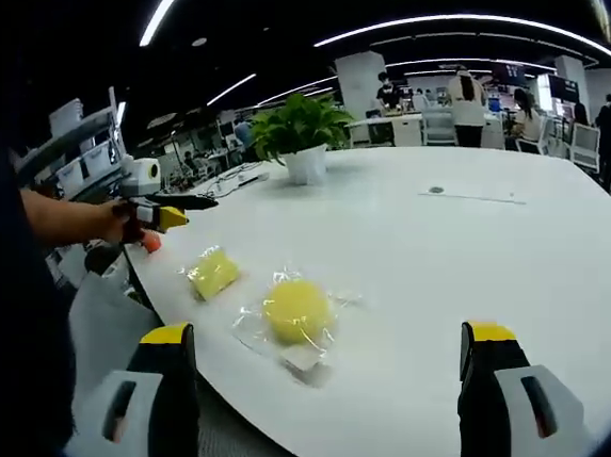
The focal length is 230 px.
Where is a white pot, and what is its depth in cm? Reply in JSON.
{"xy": [306, 165], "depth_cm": 75.0}
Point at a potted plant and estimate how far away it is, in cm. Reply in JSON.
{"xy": [294, 146], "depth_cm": 71.4}
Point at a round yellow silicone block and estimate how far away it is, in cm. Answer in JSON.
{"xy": [296, 311], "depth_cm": 24.4}
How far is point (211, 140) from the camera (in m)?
5.17
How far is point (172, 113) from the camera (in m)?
4.21
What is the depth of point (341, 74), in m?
4.61
